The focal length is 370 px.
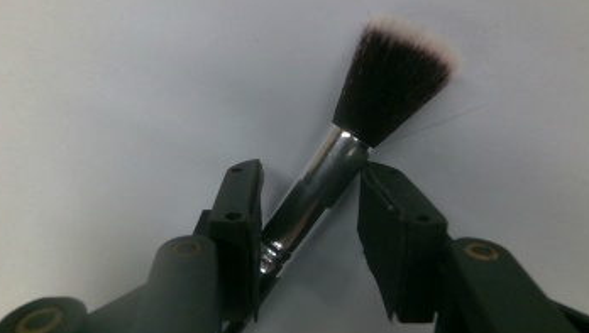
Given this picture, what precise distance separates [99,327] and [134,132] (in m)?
0.069

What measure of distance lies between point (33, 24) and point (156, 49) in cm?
4.0

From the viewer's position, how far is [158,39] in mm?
106

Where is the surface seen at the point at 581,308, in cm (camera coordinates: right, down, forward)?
(8.1, 4.0, 10.7)

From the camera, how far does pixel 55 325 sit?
4.9cm

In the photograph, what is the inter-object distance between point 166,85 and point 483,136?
9.1 centimetres

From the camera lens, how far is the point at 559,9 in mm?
97

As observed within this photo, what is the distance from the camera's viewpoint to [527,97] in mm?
100

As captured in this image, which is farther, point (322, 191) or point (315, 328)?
point (315, 328)

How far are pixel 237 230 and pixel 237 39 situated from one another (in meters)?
0.062

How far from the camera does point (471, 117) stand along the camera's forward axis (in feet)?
0.336

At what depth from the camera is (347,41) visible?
0.102m

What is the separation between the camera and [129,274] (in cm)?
11.7

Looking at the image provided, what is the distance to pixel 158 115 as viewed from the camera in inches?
4.29

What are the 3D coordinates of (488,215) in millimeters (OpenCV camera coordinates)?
(54, 14, 106)

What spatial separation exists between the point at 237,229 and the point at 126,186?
65mm

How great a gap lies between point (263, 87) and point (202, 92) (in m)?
0.018

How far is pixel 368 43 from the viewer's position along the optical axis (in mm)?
80

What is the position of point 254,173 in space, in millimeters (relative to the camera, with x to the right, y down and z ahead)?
(-9, 2, 83)

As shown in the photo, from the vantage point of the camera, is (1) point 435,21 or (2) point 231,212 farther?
(1) point 435,21
